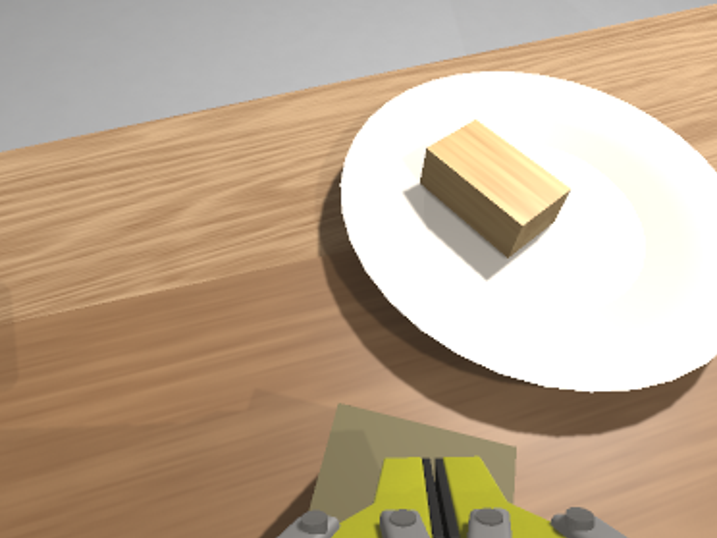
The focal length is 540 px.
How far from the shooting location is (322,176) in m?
0.299

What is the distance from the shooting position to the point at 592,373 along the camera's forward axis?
0.218m

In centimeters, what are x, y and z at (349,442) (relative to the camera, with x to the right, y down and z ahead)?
(-0.2, 5.0, 16.4)

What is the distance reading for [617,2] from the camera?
1.879 meters

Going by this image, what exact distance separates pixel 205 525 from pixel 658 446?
6.96 inches

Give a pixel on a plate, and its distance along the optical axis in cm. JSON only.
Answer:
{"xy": [588, 274], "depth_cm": 26.3}

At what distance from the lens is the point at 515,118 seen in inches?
12.48

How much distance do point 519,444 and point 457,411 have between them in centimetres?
2.7

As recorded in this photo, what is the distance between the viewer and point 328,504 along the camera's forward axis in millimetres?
155

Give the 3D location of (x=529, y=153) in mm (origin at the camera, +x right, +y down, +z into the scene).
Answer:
(99, -68, 309)

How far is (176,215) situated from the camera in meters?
0.279

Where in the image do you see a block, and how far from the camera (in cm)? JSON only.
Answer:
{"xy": [492, 186], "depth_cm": 25.5}

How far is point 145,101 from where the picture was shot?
57.52 inches

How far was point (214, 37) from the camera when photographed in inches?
64.56
